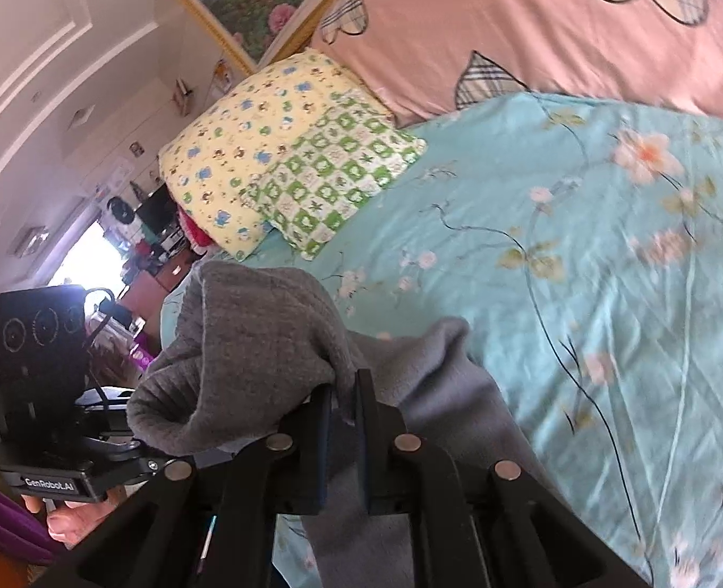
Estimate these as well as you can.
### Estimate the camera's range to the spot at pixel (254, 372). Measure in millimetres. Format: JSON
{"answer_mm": 104}

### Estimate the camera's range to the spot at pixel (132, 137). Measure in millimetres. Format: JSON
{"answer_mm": 2244}

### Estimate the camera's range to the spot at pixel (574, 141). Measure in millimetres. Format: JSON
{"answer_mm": 356}

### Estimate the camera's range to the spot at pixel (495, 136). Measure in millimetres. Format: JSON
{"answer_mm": 468}

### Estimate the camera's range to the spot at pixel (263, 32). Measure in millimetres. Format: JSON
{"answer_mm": 989}

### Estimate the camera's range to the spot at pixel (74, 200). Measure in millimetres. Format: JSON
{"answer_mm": 3081}

